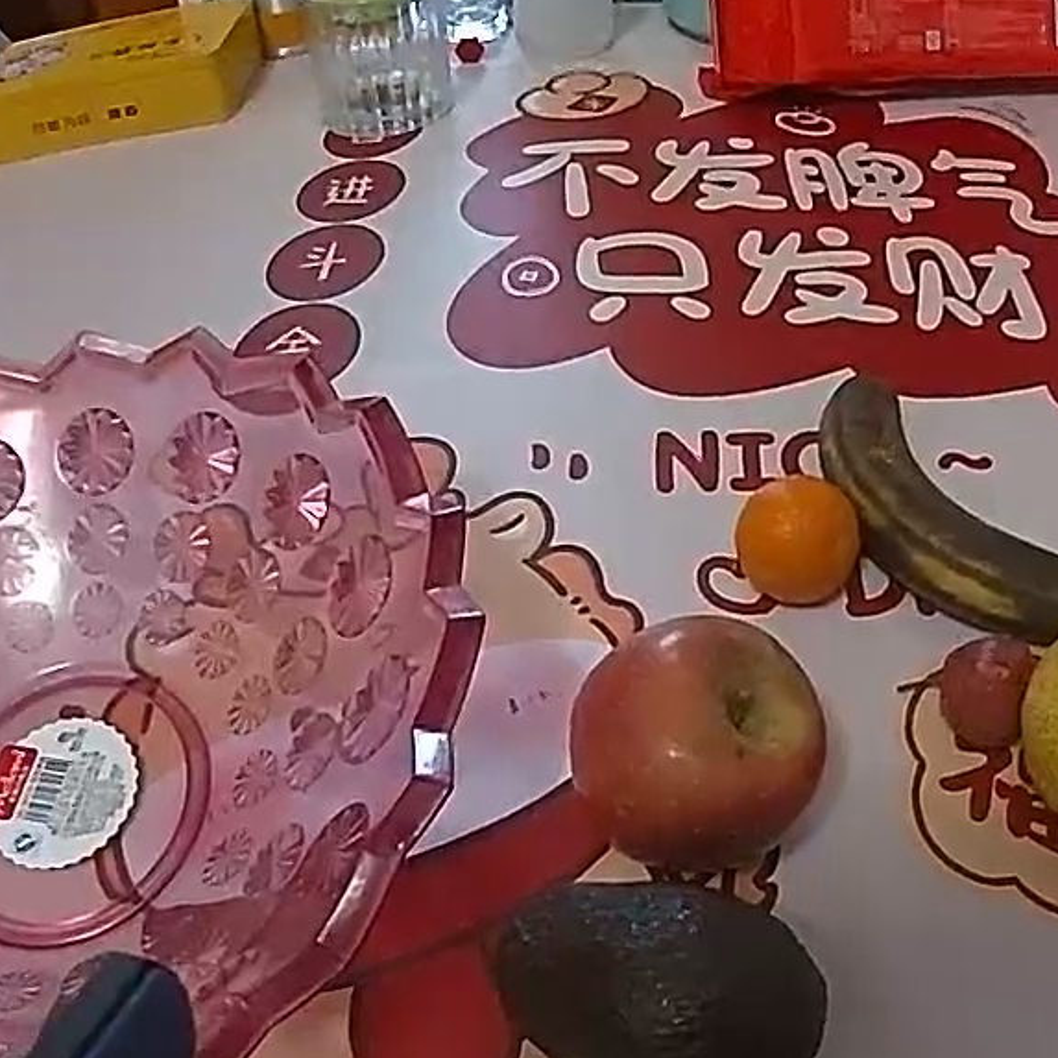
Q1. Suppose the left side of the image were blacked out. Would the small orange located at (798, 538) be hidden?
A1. no

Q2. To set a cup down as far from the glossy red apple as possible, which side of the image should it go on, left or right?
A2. left

